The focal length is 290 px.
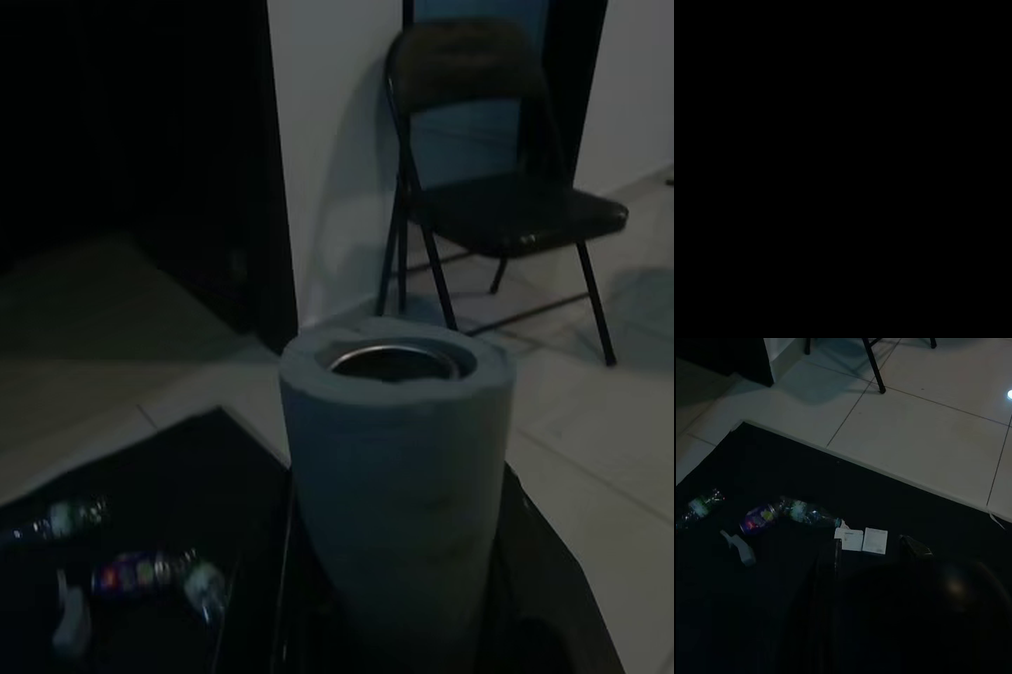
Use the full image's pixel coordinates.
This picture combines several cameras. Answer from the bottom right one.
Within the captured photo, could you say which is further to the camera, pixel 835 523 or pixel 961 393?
pixel 961 393

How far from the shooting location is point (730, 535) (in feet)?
2.66

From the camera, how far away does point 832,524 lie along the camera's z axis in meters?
0.81

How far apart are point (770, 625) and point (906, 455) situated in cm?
65.7

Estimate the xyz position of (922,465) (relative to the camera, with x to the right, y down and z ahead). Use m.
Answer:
(0.254, -0.131, 0.935)

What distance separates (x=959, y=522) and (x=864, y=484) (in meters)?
0.31

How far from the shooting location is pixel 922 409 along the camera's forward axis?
1065 mm

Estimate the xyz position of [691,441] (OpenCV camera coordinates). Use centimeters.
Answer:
(-53.7, -22.8, 101.2)

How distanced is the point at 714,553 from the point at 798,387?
0.72 meters

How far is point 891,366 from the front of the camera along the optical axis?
1200mm

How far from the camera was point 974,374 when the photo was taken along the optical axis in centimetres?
116.4

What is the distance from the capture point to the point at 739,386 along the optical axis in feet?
3.79

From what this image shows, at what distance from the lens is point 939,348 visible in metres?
1.25

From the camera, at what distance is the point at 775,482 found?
0.91 m

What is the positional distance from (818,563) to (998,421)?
44.73 inches

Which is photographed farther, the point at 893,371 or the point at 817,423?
the point at 893,371

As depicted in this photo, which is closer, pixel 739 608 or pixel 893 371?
pixel 739 608
